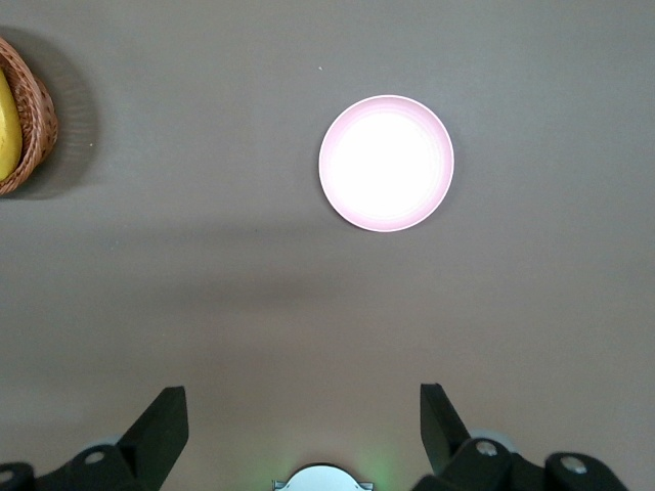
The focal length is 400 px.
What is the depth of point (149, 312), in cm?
66.8
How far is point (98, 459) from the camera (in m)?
0.102
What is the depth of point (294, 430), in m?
0.702
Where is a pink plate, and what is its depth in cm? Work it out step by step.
Position in the image: (385, 161)
Edge pixels: (386, 95), (386, 231)
Span in pixels = 231 - 95 = 136 px
True span ≈ 19.8 cm
Depth = focal length · true span / span in pixels = 400 · 19.8 / 136 = 58.2 cm
